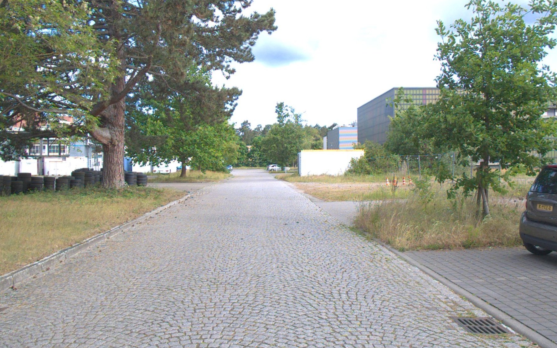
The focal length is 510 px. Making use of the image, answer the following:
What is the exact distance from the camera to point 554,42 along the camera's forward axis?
38.6 feet

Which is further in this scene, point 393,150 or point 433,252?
point 393,150

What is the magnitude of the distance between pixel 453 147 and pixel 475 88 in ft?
4.75

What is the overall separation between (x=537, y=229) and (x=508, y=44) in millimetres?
4837

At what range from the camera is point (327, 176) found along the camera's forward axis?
4607 cm

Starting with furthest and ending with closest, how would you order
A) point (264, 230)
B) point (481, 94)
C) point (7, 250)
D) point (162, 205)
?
1. point (162, 205)
2. point (264, 230)
3. point (481, 94)
4. point (7, 250)

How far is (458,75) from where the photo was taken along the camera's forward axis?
11.4 metres

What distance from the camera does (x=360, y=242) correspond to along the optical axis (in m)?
10.6

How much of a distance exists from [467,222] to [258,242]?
13.8 feet

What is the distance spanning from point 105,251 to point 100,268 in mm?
1832

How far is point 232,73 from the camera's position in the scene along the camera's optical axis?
2398cm

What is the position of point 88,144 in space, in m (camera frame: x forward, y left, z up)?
(26.38, 9.92, 1.47)

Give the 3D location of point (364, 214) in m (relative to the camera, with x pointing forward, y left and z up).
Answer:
(12.93, -2.19, -0.98)

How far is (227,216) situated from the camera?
1557cm

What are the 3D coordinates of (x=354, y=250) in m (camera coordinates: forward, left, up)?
(9.45, -1.41, -1.37)

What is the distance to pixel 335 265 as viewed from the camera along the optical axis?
805 cm

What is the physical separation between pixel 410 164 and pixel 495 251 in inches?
1561

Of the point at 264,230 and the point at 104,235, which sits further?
the point at 264,230

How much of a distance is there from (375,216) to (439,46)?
4.04m

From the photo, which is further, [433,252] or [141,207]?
[141,207]

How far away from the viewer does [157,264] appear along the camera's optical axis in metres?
8.22

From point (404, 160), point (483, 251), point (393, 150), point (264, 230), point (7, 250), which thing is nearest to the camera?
point (7, 250)

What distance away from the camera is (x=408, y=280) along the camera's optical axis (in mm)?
7099
